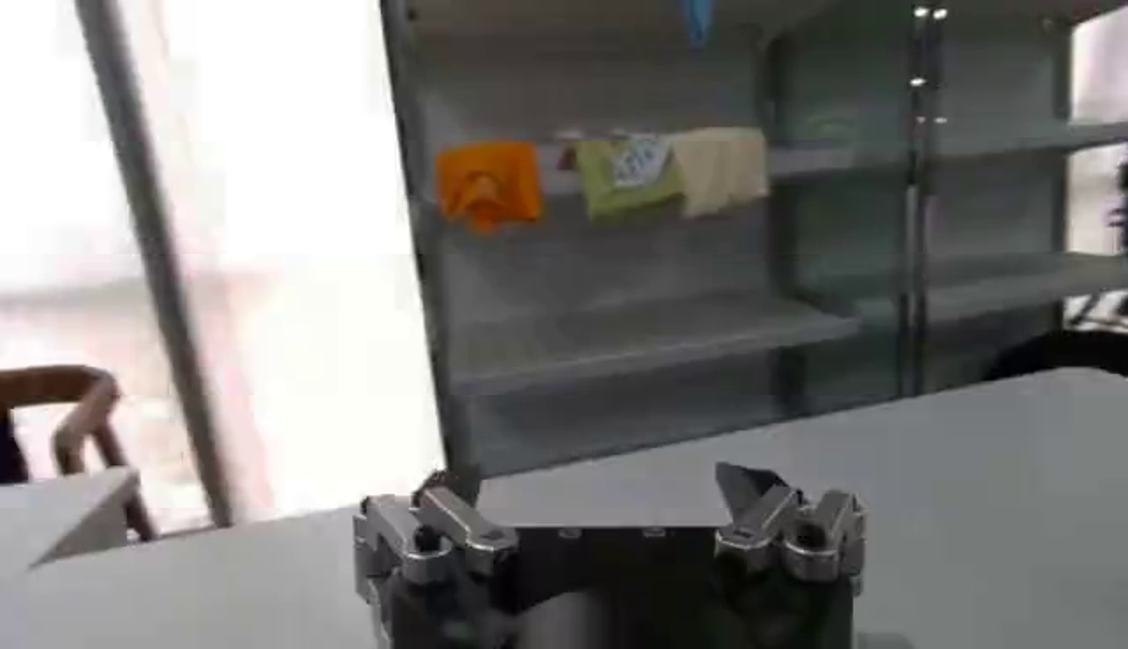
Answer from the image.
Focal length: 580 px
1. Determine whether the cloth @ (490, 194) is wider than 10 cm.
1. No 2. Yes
2
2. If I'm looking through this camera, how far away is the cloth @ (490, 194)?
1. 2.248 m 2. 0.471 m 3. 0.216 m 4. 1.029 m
4
